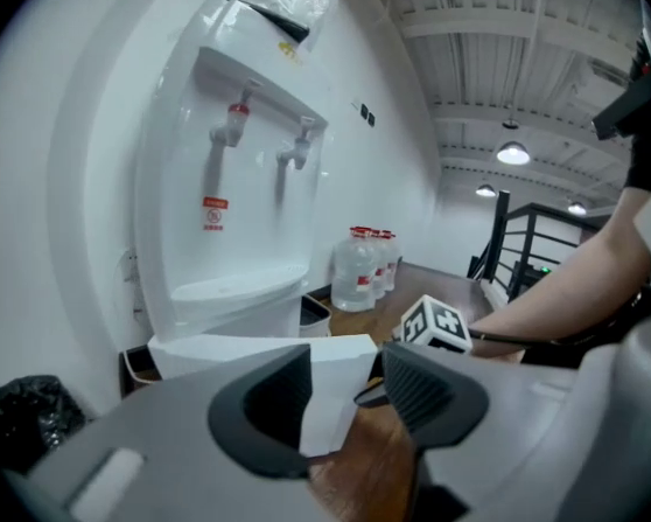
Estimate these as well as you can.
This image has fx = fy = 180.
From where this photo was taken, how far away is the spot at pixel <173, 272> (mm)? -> 176 millimetres.
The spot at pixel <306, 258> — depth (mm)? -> The depth is 347 millimetres.
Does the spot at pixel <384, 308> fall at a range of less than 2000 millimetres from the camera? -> Yes.
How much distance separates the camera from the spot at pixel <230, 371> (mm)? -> 70 millimetres.
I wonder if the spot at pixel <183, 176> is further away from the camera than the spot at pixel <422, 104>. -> No.
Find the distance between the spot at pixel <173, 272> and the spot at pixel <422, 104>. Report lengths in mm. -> Roughly 3015 millimetres.
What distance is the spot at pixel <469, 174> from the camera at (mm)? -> It's roughly 3210 millimetres from the lens.
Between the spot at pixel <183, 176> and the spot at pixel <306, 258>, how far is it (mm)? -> Around 243 millimetres, point to point.
